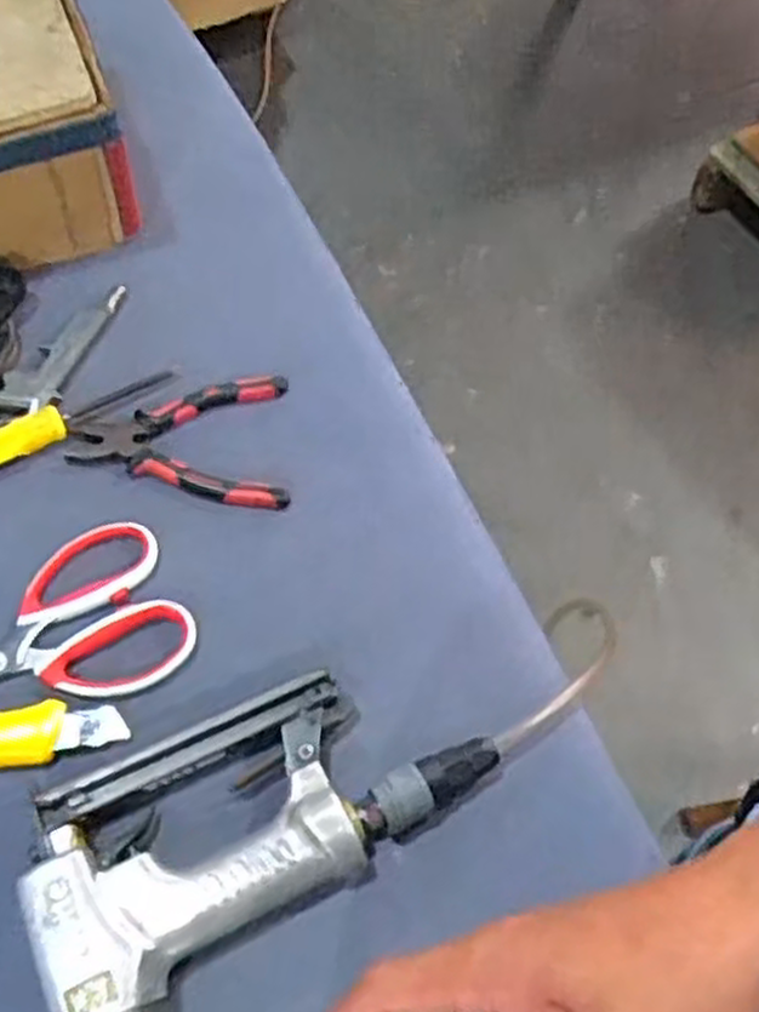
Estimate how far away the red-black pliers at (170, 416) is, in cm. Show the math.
Edge pixels: (66, 459), (286, 381)
Physical size across the view: about 15.6 cm
Size in the image = sqrt((286 - 66)^2 + (459 - 381)^2) = 233 px
Focal length: about 940 px
Distance = focal length * physical size / size in the image = 940 * 15.6 / 233 = 62.9 cm
